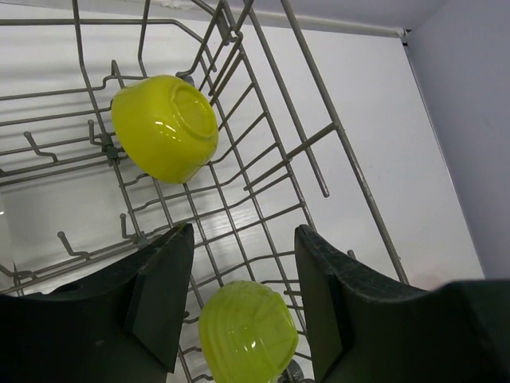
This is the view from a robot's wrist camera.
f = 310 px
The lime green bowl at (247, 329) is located 154mm from the end effector's fingertips.
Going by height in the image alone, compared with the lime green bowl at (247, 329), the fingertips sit higher.
